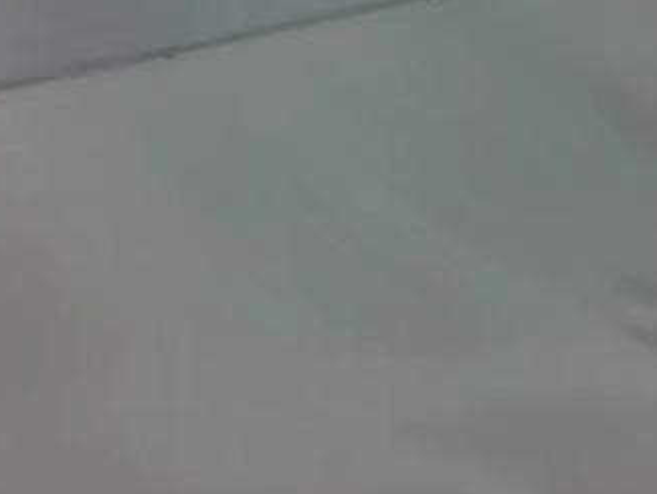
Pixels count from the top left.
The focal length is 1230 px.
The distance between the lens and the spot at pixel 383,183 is 388 millimeters.
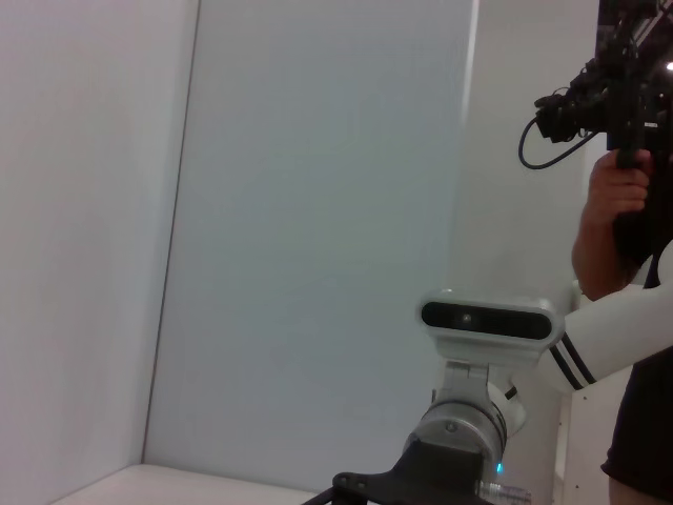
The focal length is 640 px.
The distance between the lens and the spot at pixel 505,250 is 1716 millimeters.
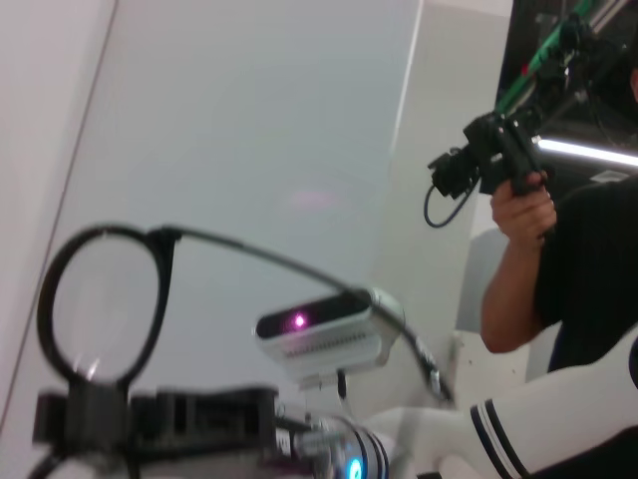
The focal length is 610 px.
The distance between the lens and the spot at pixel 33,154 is 674 millimeters.
